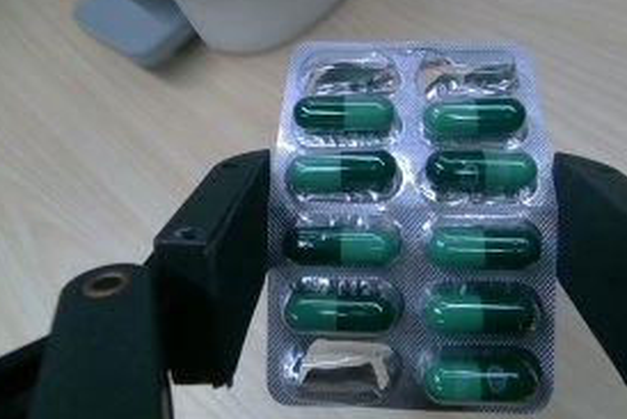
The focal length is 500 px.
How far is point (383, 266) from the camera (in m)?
0.083
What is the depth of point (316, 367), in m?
0.085
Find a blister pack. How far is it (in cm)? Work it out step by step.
Location: (413, 232)
Opposite edges: (271, 226), (554, 226)
Span in pixels = 554 - 271 = 283 px
Actual span ≈ 4.9 cm
Distance from the camera = focal length × actual span / span in pixels = 500 × 4.9 / 283 = 8.7 cm
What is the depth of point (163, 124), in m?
0.263
